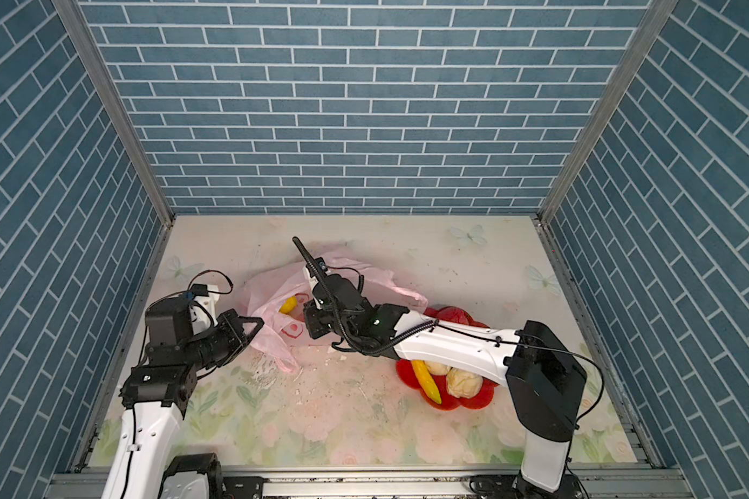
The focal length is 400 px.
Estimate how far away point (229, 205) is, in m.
1.252
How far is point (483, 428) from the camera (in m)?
0.843
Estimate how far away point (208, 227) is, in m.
1.217
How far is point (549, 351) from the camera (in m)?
0.498
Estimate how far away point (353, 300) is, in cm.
65.3
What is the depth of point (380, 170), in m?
1.144
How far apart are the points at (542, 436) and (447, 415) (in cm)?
35.4
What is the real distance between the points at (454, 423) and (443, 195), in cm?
66.2
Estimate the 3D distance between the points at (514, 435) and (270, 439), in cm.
51.4
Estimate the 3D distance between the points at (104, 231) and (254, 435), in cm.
59.2
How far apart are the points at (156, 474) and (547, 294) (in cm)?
99.1
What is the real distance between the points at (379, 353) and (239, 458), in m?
0.416
